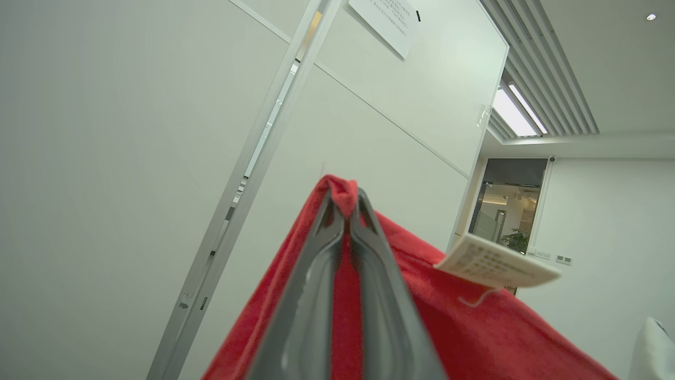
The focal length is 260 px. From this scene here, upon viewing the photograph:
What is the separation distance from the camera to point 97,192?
1.776ft

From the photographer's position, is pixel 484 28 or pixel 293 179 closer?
pixel 293 179

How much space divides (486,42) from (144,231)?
5.371 ft

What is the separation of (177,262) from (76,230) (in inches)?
8.68

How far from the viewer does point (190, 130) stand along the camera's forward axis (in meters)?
0.635

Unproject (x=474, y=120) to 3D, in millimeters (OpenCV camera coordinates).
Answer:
(703, -306, 1301)

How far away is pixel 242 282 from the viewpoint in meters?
0.734

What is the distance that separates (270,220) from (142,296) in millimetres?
359

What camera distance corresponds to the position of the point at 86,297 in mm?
540

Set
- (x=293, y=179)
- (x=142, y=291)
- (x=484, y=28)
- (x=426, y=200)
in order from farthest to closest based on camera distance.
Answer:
(x=484, y=28) → (x=426, y=200) → (x=293, y=179) → (x=142, y=291)

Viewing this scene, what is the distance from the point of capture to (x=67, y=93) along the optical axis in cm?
49.6

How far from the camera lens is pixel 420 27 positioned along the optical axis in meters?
1.028

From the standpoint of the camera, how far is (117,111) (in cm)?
54.9

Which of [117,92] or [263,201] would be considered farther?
[263,201]

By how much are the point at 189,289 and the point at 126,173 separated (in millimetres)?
328

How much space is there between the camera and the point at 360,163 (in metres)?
0.940

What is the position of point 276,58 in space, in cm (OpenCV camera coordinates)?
(-17.8, -35.3, 74.0)

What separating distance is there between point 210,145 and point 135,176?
180 millimetres

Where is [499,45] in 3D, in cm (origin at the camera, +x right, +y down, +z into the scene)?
(87.6, -73.2, 135.8)

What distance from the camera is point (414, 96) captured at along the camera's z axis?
1.051 meters

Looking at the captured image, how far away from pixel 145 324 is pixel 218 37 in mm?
746

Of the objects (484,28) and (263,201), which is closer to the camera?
(263,201)

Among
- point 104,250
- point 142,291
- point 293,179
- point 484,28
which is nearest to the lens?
point 104,250
